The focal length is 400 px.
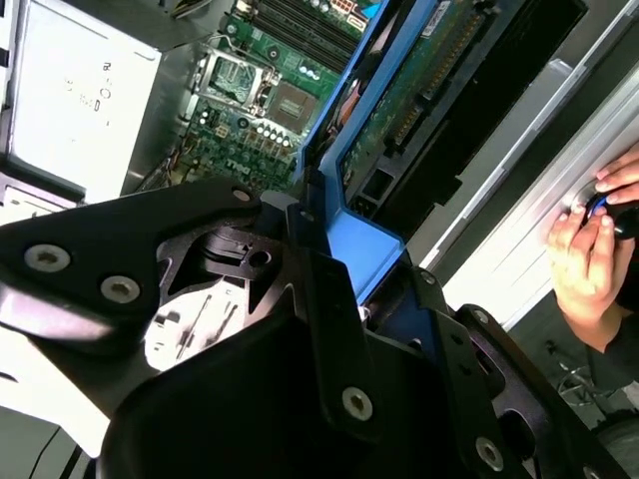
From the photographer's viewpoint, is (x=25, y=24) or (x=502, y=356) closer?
(x=502, y=356)

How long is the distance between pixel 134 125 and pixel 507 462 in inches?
10.98

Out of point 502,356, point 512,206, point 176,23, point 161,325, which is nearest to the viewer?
point 502,356

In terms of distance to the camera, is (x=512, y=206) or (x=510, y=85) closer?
(x=510, y=85)

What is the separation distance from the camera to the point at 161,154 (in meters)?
0.378

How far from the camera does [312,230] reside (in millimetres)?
113

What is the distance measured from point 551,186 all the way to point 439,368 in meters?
0.470

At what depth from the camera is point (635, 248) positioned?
0.480m

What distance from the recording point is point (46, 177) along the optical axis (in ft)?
0.932

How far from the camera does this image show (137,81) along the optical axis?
0.252 meters

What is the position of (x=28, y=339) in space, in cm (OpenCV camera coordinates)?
(-4.7, 1.6, 6.3)

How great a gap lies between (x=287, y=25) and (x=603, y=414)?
1979 millimetres

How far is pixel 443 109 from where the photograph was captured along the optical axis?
117 mm

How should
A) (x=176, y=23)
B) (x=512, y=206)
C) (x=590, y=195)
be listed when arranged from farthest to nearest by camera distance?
1. (x=590, y=195)
2. (x=176, y=23)
3. (x=512, y=206)

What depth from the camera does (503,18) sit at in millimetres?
106

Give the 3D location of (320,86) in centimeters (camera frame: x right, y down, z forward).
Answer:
(0.3, -14.9, 38.9)

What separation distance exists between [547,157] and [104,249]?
0.280m

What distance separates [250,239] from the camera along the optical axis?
0.348ft

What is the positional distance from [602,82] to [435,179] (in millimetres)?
196

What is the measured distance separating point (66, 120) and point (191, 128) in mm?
153

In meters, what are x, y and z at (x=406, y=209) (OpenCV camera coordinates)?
(0.030, -0.010, 0.133)

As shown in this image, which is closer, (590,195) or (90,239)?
(90,239)

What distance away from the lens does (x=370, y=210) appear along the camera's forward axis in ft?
0.442
